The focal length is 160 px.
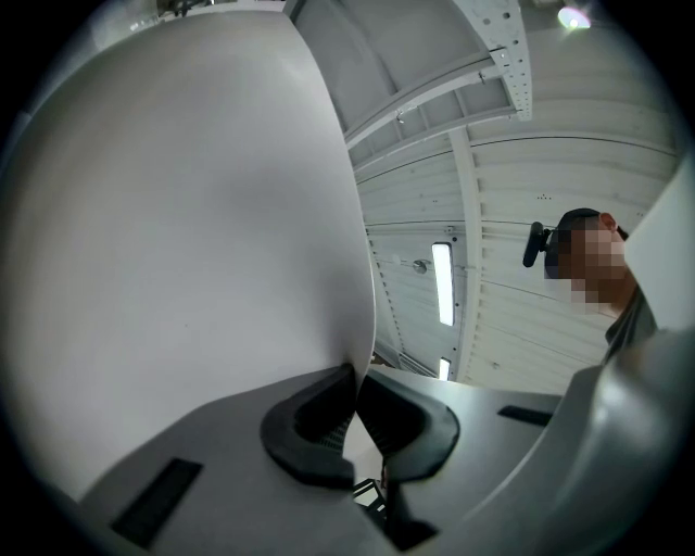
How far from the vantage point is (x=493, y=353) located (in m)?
2.135

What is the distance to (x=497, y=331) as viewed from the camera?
2016mm
